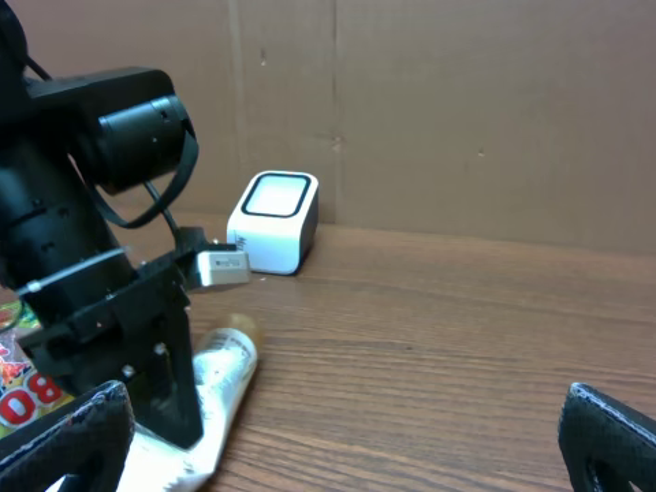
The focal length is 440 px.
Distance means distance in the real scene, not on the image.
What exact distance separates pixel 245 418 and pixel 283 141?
40.9 cm

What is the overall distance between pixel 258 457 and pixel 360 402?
8.5 cm

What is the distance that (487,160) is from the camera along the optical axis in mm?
570

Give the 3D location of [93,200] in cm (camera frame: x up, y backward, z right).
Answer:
(2.6, -25.3, -13.1)

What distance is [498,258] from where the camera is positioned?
0.553 m

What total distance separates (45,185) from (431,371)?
30.4 cm

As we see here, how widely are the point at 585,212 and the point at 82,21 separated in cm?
73.9

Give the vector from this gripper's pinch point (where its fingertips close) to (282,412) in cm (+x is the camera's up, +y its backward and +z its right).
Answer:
(-9.0, -23.9, -3.7)

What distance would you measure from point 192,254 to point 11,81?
0.437ft

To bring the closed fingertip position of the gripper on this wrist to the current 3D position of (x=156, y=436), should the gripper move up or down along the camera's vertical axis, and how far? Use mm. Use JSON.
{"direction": "down", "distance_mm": 76}

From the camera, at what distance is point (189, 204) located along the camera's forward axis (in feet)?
2.333

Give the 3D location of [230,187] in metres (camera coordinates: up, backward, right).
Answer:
(0.088, -0.681, -0.148)

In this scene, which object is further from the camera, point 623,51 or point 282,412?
point 623,51

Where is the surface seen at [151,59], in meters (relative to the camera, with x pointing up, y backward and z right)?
(0.263, -0.631, -0.249)

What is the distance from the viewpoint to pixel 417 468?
0.288 meters

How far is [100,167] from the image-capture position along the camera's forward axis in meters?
0.249

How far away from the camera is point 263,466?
29.2cm

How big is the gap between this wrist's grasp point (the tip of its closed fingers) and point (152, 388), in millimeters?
191

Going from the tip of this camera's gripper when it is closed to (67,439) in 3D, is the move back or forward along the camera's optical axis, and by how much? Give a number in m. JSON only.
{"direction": "back", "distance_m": 0.019}

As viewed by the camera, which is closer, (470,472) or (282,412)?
(470,472)

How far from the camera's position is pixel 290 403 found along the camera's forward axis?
0.341 metres

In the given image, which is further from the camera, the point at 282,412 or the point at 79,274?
the point at 282,412

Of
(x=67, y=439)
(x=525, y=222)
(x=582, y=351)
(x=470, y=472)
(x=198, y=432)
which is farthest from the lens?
(x=525, y=222)

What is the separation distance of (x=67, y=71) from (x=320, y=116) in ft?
1.298

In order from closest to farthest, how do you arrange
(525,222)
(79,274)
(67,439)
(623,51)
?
(67,439), (79,274), (623,51), (525,222)

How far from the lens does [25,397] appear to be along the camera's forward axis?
0.982ft

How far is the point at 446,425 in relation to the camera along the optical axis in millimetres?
318
